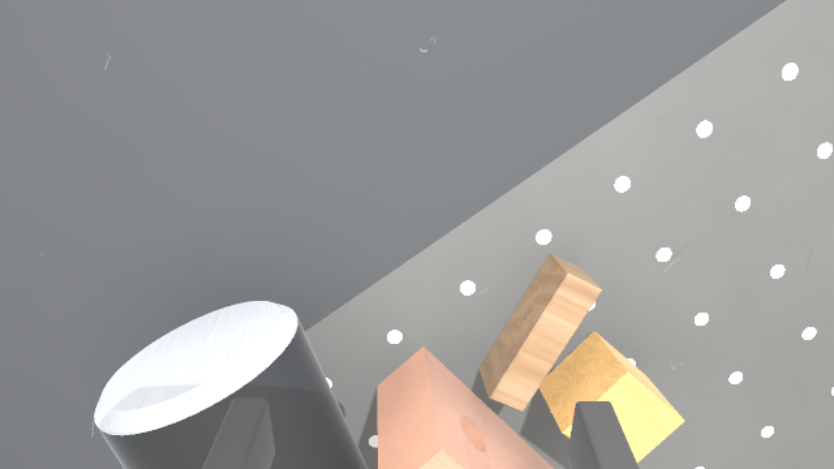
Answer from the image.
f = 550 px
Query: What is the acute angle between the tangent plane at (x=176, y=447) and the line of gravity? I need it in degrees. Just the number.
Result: 90
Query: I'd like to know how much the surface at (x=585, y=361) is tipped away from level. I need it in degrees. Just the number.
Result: 90
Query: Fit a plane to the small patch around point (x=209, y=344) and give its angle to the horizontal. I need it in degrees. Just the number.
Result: 90
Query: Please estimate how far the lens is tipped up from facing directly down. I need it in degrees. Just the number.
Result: 18
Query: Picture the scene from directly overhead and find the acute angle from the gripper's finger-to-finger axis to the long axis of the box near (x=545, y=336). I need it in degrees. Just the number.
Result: 63
